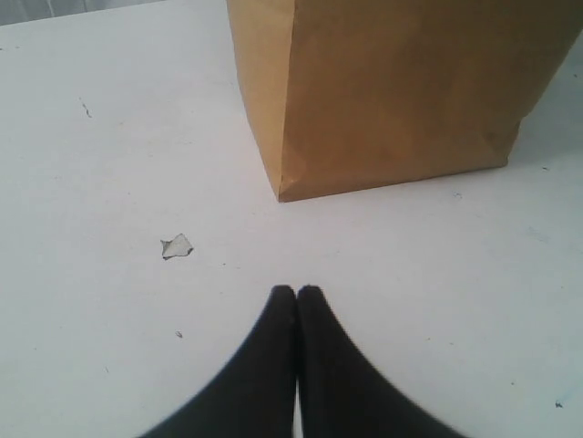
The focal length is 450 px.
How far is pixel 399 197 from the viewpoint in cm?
35.2

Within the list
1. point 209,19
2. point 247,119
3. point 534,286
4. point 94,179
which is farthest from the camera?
point 209,19

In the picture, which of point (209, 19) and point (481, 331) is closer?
point (481, 331)

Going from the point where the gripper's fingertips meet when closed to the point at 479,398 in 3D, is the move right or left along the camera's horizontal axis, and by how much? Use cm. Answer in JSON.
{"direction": "right", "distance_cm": 9.5}

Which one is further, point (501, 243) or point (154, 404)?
point (501, 243)

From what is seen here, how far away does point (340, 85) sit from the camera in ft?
0.944

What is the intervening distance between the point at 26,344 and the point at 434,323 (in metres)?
0.230

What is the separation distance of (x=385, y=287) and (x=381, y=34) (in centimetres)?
15.6

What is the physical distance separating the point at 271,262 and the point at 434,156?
0.157 meters

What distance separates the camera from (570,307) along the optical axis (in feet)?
0.906

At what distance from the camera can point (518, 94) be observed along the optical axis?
13.05 inches

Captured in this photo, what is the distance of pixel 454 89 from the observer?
12.34 inches

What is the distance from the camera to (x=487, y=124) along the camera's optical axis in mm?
344

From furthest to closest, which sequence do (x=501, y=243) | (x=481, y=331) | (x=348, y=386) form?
(x=501, y=243)
(x=481, y=331)
(x=348, y=386)

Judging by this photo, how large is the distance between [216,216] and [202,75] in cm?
22.4

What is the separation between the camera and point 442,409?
226 mm

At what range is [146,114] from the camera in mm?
431

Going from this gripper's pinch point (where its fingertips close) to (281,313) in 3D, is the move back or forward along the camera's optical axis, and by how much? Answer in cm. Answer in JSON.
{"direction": "back", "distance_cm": 2.1}

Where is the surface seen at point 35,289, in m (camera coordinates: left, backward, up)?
(0.156, -0.277, -0.056)

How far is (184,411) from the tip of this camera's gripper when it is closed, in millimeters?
57

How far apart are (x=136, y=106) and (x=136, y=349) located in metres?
0.267

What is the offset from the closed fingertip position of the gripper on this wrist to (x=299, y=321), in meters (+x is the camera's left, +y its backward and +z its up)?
(0.000, 0.025, 0.006)

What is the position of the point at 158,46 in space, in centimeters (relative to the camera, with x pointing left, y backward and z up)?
(15.8, -54.6, 18.4)

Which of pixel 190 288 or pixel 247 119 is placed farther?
pixel 247 119

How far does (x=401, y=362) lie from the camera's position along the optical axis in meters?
0.245

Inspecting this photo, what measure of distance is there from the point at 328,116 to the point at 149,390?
19.5 cm

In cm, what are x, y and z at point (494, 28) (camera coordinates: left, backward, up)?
(-12.9, -28.7, 10.8)
